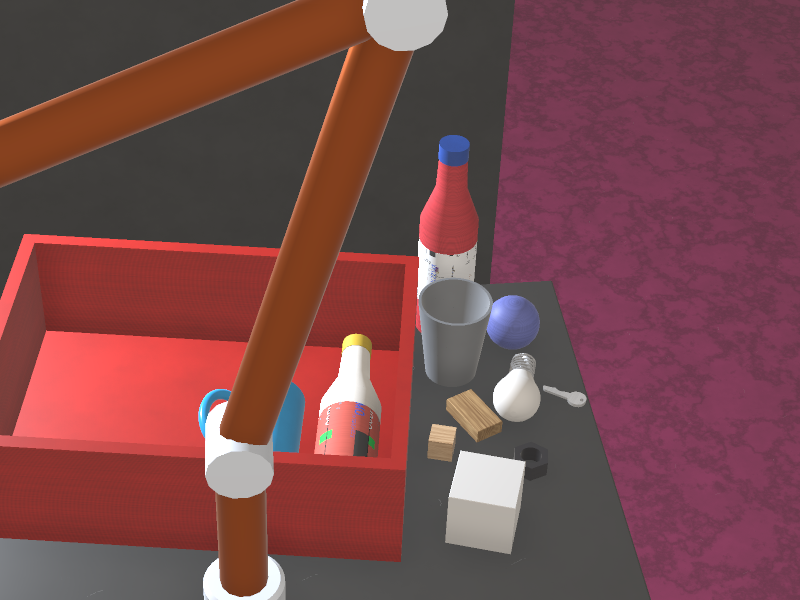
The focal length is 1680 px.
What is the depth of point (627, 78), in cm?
359.5
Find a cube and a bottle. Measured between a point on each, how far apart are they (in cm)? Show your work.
Cube: pixel (441, 442), depth ≈ 162.1 cm
Bottle: pixel (448, 220), depth ≈ 167.9 cm
Gap in the image plane ≈ 21.8 cm
Depth gap = 167.9 - 162.1 = 5.8 cm
Distance = sqrt(gap in the image plane^2 + depth gap^2) = sqrt(21.8^2 + 5.8^2) = 22.6 cm
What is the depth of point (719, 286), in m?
3.061
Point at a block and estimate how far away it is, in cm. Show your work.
Position in the image: (474, 415)
Edges: (463, 426), (485, 404)
Apparent span = sqrt((485 - 463)^2 + (426 - 404)^2) = 31 px
Real span ≈ 3.3 cm
Depth = focal length * real span / apparent span = 1680 * 3.3 / 31 = 178.8 cm
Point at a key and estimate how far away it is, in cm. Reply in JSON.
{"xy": [570, 397], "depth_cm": 170.6}
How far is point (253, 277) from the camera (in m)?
1.698
